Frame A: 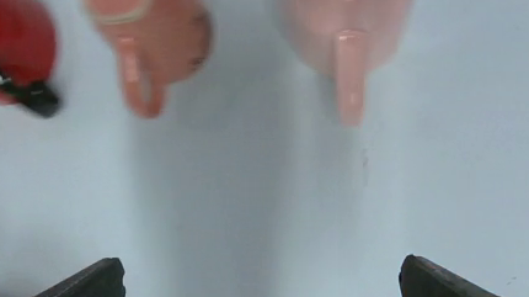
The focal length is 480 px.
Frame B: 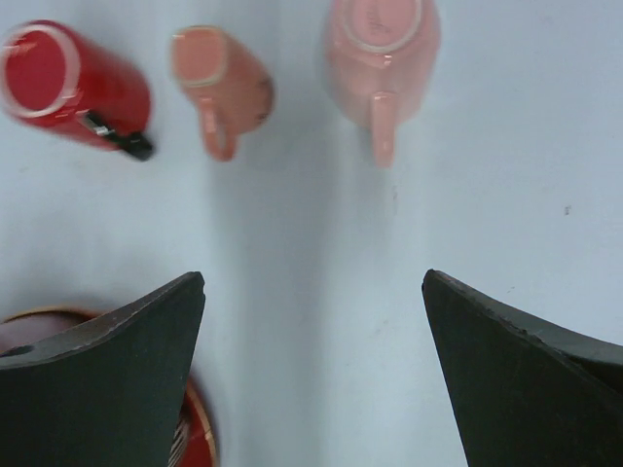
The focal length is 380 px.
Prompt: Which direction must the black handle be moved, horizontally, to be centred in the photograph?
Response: right

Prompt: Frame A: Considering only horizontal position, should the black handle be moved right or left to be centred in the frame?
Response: right

